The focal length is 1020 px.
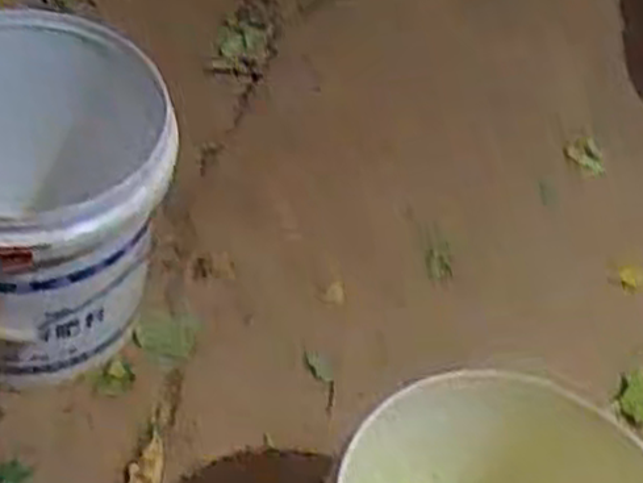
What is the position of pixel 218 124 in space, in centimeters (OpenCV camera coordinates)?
(-12.0, -13.7, 118.7)

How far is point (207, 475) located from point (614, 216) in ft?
2.059

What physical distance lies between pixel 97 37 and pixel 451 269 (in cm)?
49.4

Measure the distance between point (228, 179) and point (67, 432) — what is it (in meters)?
0.377

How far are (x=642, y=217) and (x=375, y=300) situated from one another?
0.342 meters

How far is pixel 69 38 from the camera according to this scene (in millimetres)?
849

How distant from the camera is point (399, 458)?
809 mm

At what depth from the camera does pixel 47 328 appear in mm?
838

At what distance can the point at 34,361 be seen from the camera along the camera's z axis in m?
0.876

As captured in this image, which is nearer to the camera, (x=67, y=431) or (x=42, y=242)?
(x=42, y=242)

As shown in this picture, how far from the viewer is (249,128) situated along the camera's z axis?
1168 mm

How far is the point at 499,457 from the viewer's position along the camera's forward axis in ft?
2.594

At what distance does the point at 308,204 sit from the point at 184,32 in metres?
0.269

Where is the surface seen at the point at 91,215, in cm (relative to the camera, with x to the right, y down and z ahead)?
(-17.4, -2.0, 76.4)

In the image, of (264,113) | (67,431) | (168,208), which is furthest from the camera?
(264,113)

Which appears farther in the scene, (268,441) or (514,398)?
(268,441)

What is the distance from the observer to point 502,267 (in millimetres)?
1293

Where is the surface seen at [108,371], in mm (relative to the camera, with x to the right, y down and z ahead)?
(-197, 120, 934)

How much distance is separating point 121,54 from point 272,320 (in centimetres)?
38.7

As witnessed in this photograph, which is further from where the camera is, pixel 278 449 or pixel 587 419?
pixel 278 449

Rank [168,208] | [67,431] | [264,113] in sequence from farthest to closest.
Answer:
[264,113], [168,208], [67,431]

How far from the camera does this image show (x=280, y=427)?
959mm

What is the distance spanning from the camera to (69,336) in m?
0.866
